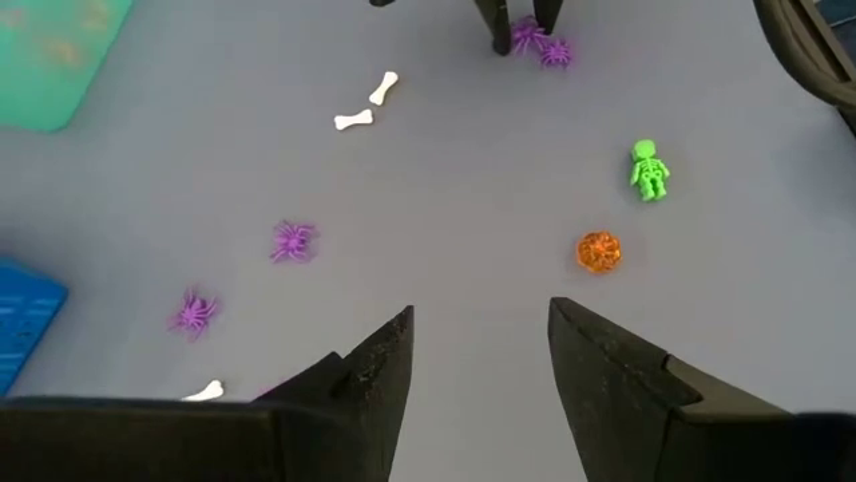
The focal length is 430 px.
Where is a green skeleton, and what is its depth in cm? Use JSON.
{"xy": [649, 176], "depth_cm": 24.4}
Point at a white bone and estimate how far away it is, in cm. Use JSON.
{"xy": [391, 78], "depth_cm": 28.9}
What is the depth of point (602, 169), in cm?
25.9
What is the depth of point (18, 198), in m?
0.30
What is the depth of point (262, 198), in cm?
28.1
